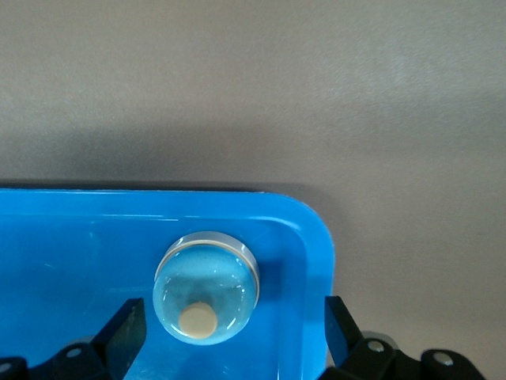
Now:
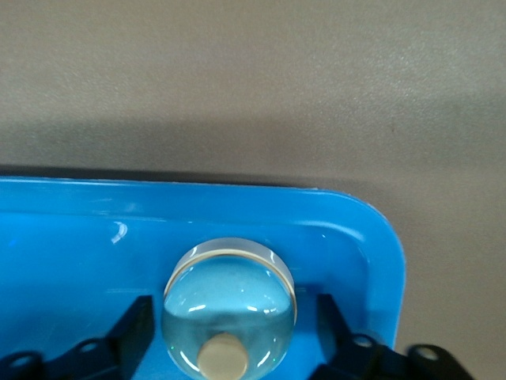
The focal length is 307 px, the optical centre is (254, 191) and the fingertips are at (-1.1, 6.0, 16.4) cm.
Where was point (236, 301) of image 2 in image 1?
[208, 277]
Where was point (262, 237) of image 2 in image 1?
[230, 229]
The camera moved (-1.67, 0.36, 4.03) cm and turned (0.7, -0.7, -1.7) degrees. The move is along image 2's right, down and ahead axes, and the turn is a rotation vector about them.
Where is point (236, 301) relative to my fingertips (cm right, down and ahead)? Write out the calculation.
Match in image 1: (208, 277)
Lens distortion: small
With the camera's turn undone = (208, 277) rotated by (-0.7, 0.7, 1.7) degrees = (209, 280)
Disparity in x = 209 - 236 = -27 px
Pixels from centre = 209 - 254 = -45 px
Depth = (focal length × move right - pixels from centre × move ahead) / disparity = (307 × (-1.67) - (-45) × 4.03) / (-27) = (-512.69 - (-181.35)) / (-27) = -331.34 / (-27) = 12.3 cm
Right of the camera = (x - centre x) × depth / focal length = (236 - 254) × 12.3 / 307 = -0.7 cm
Down from the camera = (y - centre y) × depth / focal length = (301 - 191) × 12.3 / 307 = 4.4 cm
From the fingertips = (right, down, depth) - fingertips = (-0.7, 4.4, 12.3) - (-1.1, 6.0, 16.4) = (0.4, -1.6, -4.1) cm
Between the fingers? no
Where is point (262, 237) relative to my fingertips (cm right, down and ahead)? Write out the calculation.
Match in image 1: (230, 229)
Lens distortion: small
With the camera's turn undone = (230, 229) rotated by (-0.7, 0.7, 1.7) degrees = (233, 232)
Disparity in x = 233 - 262 = -29 px
Pixels from centre = 233 - 254 = -21 px
Depth = (focal length × move right - pixels from centre × move ahead) / disparity = (307 × (-1.67) - (-21) × 4.03) / (-29) = (-512.69 - (-84.63)) / (-29) = -428.06 / (-29) = 14.8 cm
Right of the camera = (x - centre x) × depth / focal length = (262 - 254) × 14.8 / 307 = 0.4 cm
Down from the camera = (y - centre y) × depth / focal length = (237 - 191) × 14.8 / 307 = 2.2 cm
From the fingertips = (right, down, depth) - fingertips = (0.4, 2.2, 14.8) - (-1.1, 6.0, 16.4) = (1.5, -3.8, -1.6) cm
Between the fingers? no
